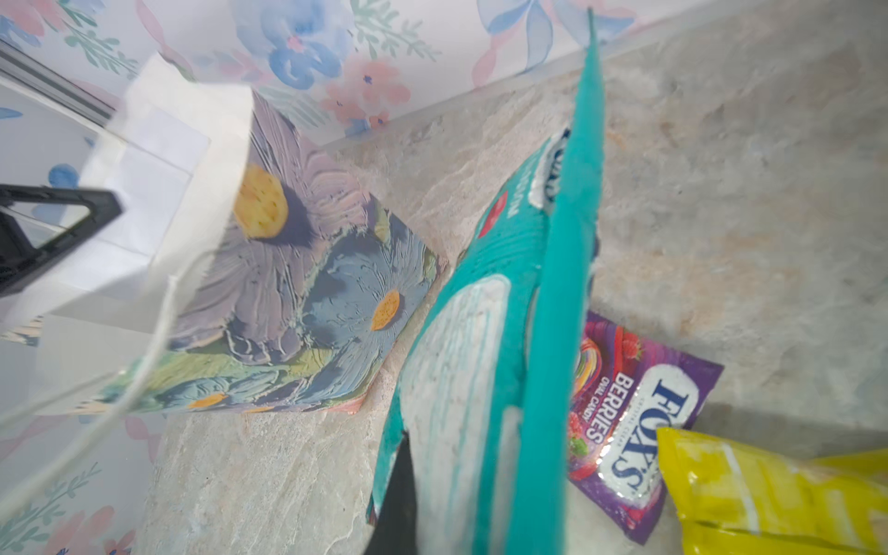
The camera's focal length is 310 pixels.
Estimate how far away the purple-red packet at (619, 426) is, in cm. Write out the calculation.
Physical size ≈ 12.3 cm
Edge pixels: (590, 498), (655, 341)
Apparent size = √((655 - 590)² + (498 - 341)²) = 170 px
Depth = focal length × physical size / apparent size = 310 × 12.3 / 170 = 22.4 cm
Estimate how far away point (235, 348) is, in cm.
15.3
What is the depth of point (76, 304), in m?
0.222
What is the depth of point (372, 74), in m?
0.442
